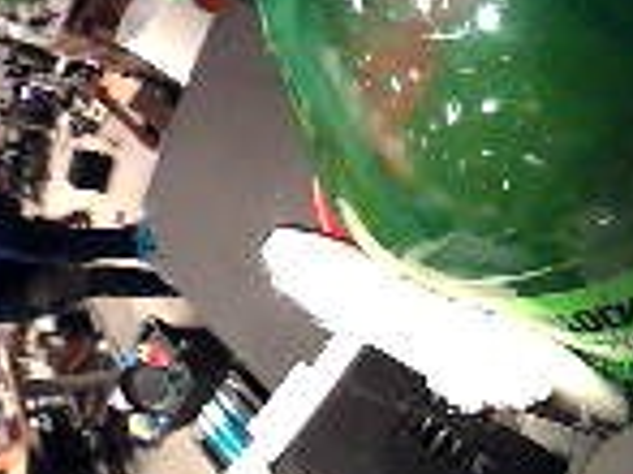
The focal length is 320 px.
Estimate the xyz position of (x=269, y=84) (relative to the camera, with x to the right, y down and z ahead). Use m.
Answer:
(-0.055, -0.212, 0.441)

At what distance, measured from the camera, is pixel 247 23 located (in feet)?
1.58

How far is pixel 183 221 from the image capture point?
49.7 centimetres

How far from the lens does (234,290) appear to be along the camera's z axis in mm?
423

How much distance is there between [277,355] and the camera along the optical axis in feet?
1.23

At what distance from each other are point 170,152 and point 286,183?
269 millimetres

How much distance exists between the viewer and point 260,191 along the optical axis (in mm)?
425

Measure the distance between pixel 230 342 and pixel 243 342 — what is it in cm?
2.4

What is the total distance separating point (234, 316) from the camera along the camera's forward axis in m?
0.42

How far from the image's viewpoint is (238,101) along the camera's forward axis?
18.33 inches

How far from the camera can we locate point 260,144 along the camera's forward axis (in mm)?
436

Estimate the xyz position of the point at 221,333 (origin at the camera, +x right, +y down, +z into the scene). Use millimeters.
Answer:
(-126, 133, 426)

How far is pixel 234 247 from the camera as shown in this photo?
1.423 feet

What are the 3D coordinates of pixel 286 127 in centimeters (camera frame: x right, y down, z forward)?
(-3.3, -14.0, 41.9)
